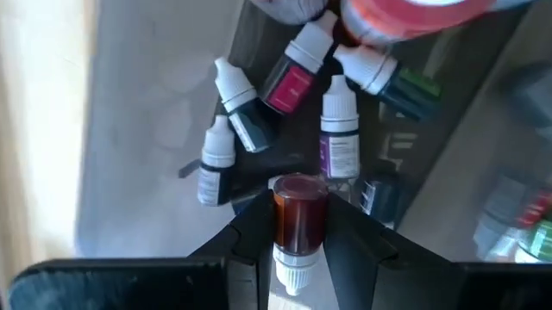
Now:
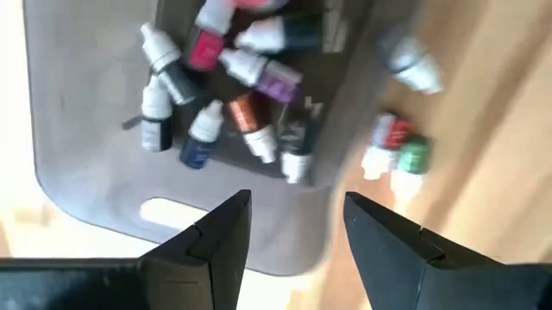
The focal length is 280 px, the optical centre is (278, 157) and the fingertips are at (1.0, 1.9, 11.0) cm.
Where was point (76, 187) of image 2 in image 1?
[116, 243]
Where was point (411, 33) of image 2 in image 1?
out of view
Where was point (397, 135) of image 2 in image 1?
[529, 210]
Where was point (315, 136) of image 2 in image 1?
[403, 201]
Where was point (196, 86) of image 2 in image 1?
[270, 133]
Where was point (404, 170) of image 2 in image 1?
[530, 254]
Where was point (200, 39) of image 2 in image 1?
[285, 76]
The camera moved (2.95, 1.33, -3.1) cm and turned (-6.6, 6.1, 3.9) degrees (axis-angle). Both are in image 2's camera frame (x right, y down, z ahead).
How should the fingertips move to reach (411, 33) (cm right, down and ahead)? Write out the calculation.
Same point in image 1: out of view, so can't triangulate
Depth ~ 16.2 cm
Right of the camera ~ 7.8 cm
Down from the camera ~ -7.3 cm
Offset = (right, down, depth) - fingertips = (7.8, -7.3, 16.2) - (1.0, 1.9, 11.0) = (6.8, -9.2, 5.2) cm
Between the fingers? no
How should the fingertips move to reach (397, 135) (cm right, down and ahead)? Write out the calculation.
Same point in image 1: (529, 210)
Lens distortion: small
Corrected for the turn = (529, 210) rotated by (6.6, -6.1, -3.9) degrees = (479, 160)
Disparity in x = 479 - 397 = 82 px
Pixels from centre = 479 - 278 = 201 px
Depth = (focal length * move right - pixels from centre * move ahead) / disparity = (280 * 2.95 - 201 * (-3.1)) / 82 = (826 - (-623.1)) / 82 = 1449.1 / 82 = 17.7 cm
Right of the camera = (x - centre x) * depth / focal length = (397 - 278) * 17.7 / 280 = 7.5 cm
Down from the camera = (y - centre y) * depth / focal length = (135 - 157) * 17.7 / 280 = -1.4 cm
Offset = (right, down, depth) - fingertips = (7.5, -1.4, 17.7) - (1.0, 1.9, 11.0) = (6.5, -3.3, 6.7) cm
Between the fingers? no
